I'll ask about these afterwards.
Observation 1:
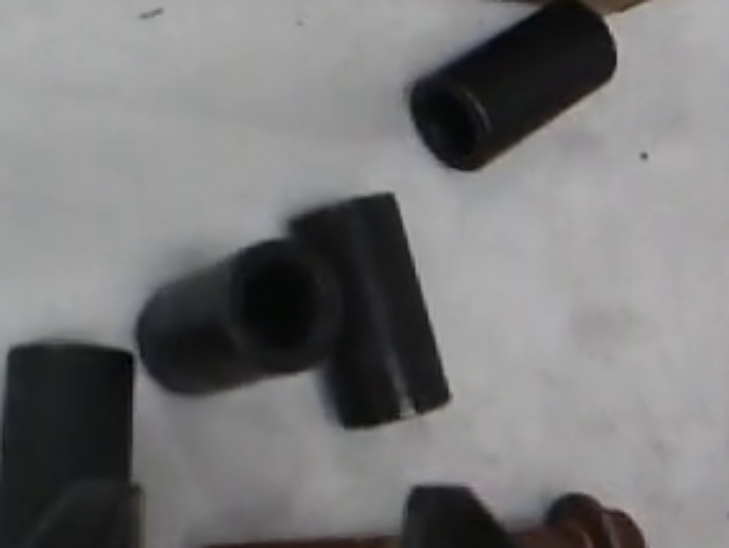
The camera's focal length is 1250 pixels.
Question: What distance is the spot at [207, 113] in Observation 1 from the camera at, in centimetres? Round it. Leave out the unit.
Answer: 19

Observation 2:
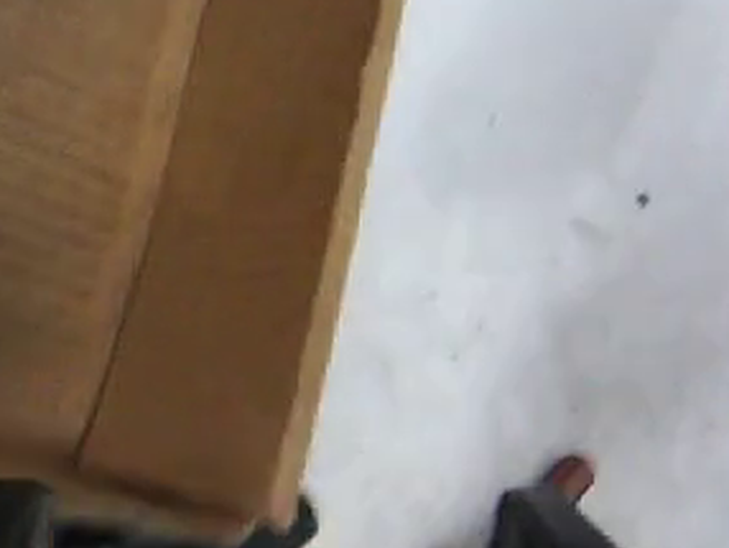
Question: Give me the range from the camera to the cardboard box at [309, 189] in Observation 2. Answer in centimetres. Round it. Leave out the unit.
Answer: 20

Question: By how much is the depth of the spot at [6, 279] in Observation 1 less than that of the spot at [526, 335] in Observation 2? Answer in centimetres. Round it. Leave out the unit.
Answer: 16

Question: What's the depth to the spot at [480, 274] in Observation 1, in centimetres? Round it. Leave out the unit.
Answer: 21

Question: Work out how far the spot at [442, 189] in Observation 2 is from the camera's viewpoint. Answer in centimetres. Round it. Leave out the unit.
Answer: 30

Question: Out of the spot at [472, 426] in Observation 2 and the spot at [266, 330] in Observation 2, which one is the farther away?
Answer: spot at [472, 426] in Observation 2

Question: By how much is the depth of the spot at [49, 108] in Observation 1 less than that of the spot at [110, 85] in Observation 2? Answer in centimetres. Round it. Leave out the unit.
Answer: 4

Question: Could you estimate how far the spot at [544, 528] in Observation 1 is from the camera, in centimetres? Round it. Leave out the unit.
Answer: 20

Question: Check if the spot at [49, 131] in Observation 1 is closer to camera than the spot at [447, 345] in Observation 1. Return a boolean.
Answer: True

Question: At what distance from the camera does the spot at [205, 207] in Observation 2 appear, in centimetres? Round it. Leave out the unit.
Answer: 21

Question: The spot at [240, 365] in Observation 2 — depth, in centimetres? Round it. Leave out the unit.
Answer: 20

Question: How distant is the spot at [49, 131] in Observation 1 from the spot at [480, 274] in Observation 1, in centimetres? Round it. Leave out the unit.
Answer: 8

